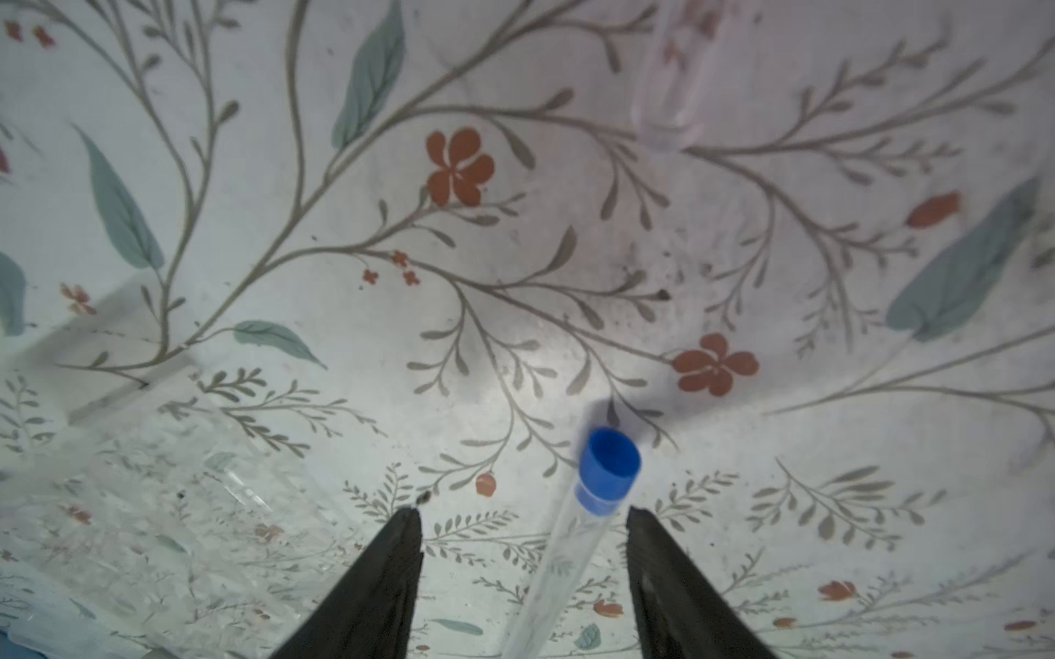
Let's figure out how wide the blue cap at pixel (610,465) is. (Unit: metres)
0.015 metres

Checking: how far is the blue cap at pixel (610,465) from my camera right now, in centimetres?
10.1 centimetres

